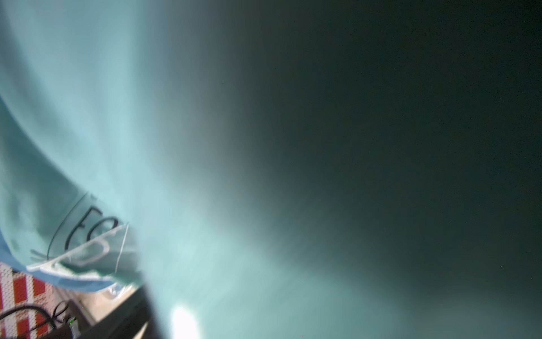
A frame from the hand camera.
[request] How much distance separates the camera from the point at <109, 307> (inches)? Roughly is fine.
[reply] 13 in
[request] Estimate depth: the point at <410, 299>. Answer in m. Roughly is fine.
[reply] 0.10 m
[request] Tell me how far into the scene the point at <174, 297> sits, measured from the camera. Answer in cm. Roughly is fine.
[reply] 9 cm
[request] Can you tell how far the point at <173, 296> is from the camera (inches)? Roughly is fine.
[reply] 4 in
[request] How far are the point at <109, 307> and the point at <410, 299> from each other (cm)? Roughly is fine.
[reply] 45 cm
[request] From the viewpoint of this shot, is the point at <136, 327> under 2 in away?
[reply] no
